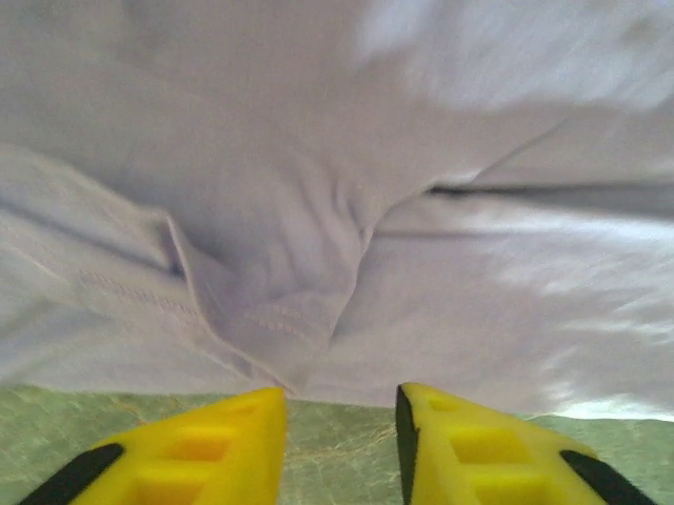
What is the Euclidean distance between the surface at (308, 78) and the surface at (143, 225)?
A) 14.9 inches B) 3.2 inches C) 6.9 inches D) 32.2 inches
B)
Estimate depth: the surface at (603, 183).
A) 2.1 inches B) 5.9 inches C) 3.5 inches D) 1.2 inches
B)
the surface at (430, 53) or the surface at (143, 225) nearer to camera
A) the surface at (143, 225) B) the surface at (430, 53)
B)
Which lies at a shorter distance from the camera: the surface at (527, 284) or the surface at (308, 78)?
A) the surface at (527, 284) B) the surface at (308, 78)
B)
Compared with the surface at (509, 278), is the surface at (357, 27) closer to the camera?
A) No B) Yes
B)
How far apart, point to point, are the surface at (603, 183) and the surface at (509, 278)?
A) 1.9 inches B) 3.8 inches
A)
